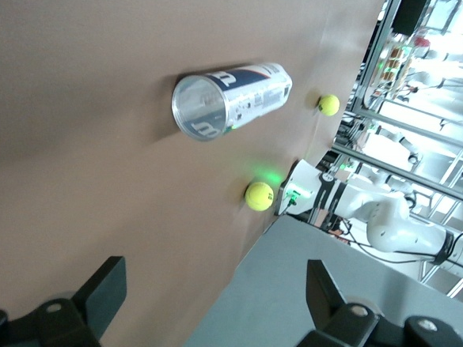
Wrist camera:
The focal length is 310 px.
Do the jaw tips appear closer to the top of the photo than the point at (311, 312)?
yes
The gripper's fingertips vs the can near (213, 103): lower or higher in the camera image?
lower
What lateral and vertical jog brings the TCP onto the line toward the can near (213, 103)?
1.5 centimeters left, 10.9 centimeters up
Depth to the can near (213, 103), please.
34.2 centimeters
